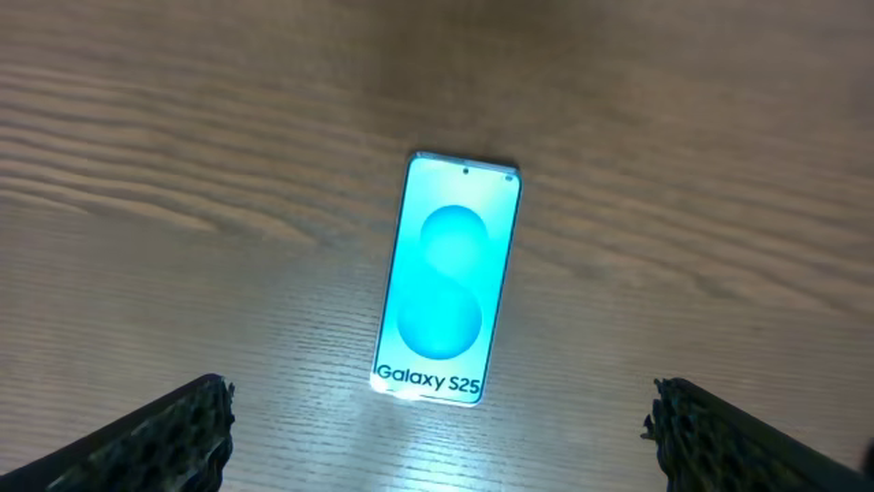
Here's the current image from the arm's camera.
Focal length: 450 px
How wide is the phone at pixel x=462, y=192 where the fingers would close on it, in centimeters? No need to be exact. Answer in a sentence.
The estimated width of the phone at pixel x=462, y=192 is 7 cm.
